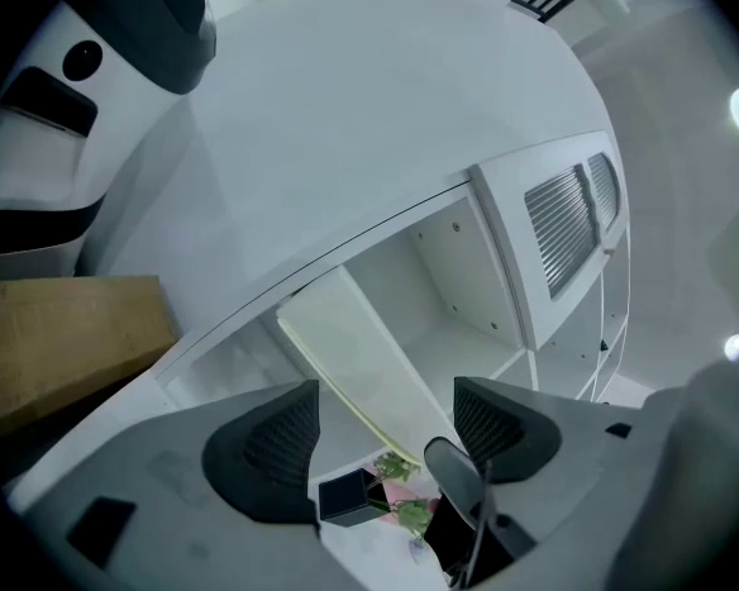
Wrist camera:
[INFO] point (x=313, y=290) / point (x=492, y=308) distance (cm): 27.1
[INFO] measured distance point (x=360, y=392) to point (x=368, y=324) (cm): 5.9
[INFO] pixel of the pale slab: (x=356, y=358)
